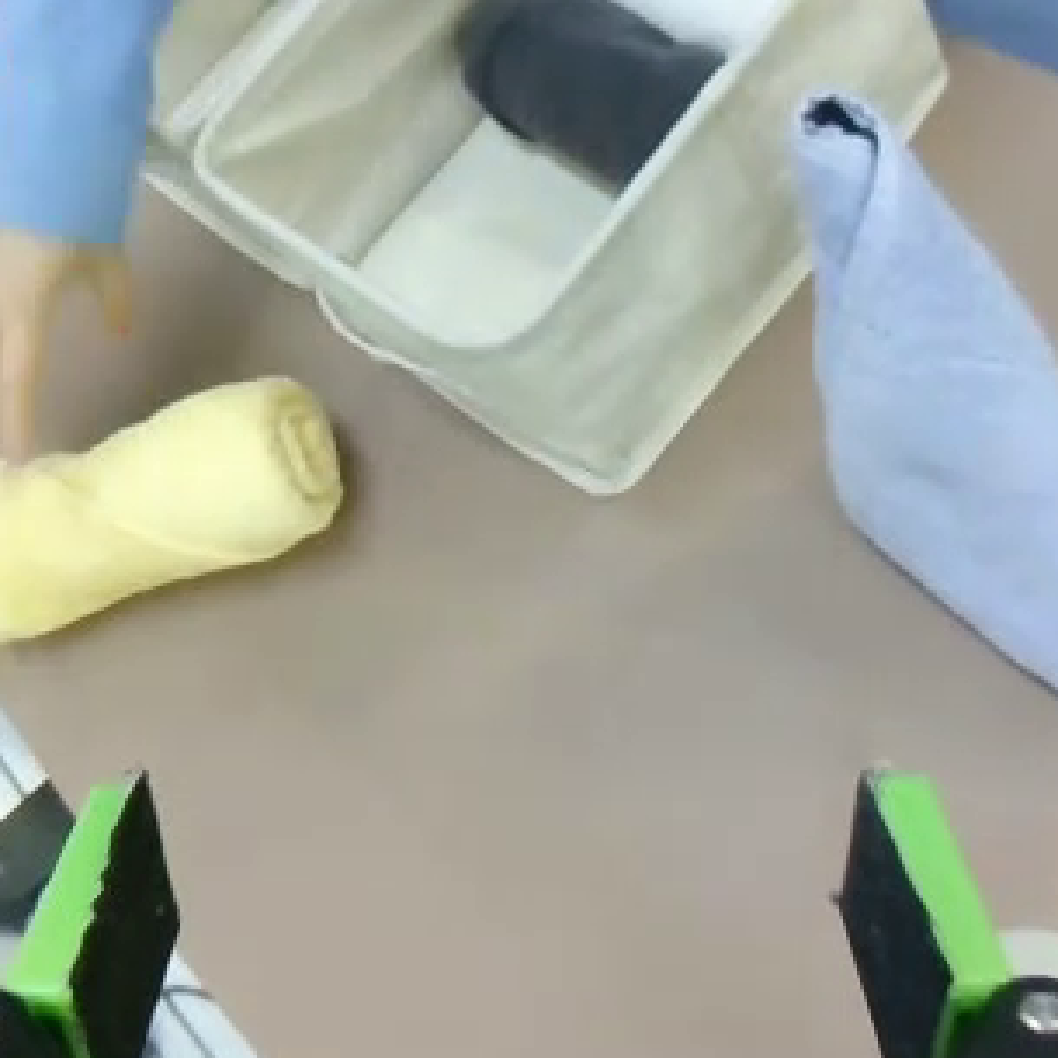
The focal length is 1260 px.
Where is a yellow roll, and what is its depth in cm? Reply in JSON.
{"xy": [213, 487], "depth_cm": 56.9}
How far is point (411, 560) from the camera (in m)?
0.594
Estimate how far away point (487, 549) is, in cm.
58.0
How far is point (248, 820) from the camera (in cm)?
57.5
